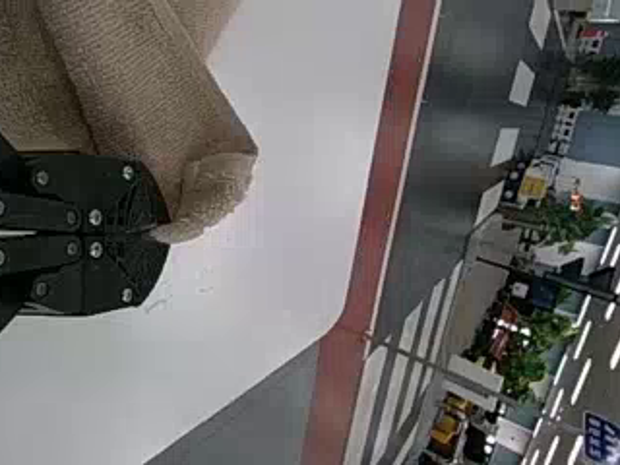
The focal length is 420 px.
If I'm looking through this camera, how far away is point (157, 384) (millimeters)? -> It's roughly 328 millimeters from the lens.
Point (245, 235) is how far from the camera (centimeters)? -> It's 36.6 centimeters away.
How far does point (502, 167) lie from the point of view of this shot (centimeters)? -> The camera is 740.8 centimeters from point (502, 167).
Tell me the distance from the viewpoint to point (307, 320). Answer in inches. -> The camera is 19.9 inches from point (307, 320).
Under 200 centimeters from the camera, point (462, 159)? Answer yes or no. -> No.
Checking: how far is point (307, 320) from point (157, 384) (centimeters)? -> Estimated: 21.2 centimeters.
